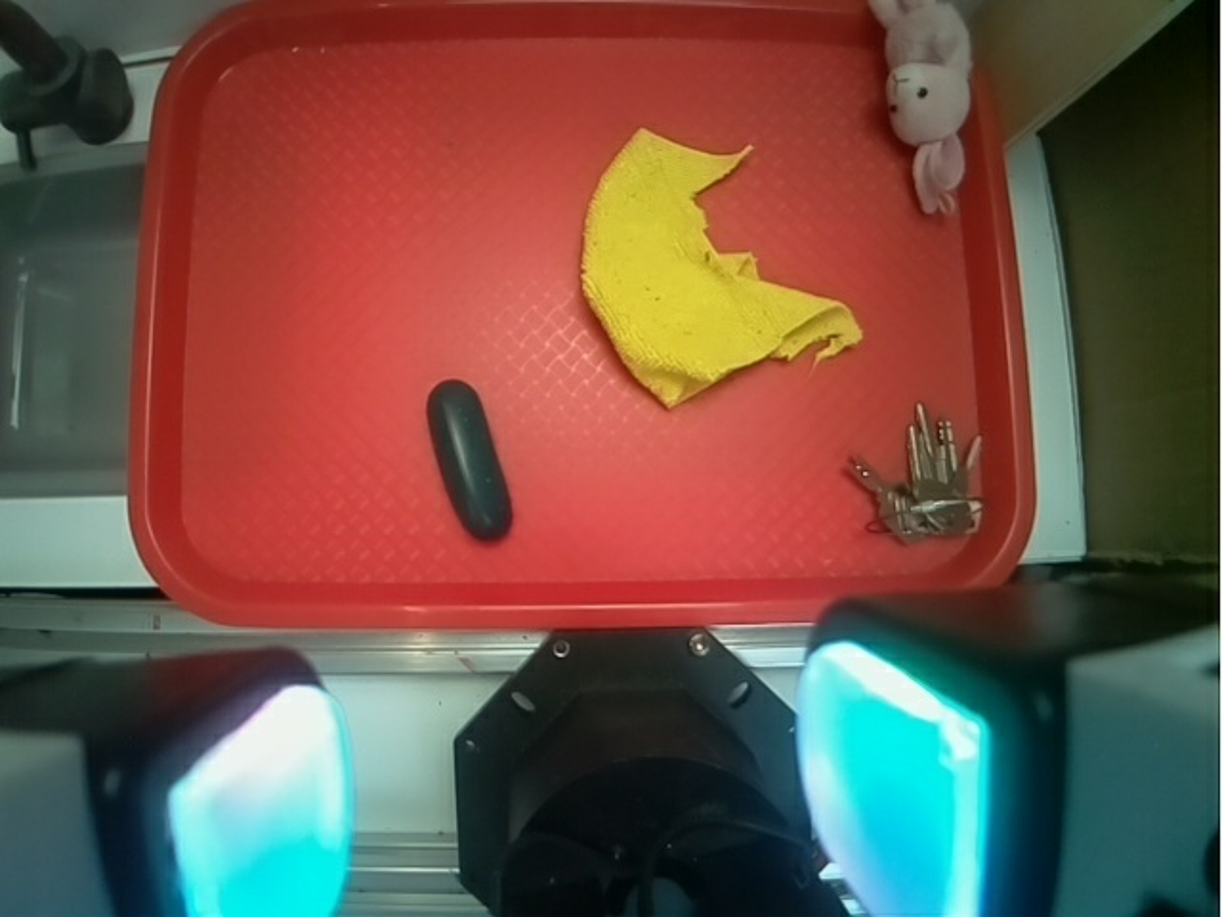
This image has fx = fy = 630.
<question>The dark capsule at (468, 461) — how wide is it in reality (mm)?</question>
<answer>around 24 mm</answer>
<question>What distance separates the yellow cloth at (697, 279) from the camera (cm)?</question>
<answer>around 26.9 cm</answer>
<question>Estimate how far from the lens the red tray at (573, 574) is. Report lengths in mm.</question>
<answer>around 282 mm</answer>
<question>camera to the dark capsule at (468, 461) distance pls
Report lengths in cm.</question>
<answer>around 26.7 cm</answer>
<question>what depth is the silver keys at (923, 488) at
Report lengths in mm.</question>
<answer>around 281 mm</answer>
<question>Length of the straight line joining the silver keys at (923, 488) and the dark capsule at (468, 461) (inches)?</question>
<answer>around 8.0 in</answer>
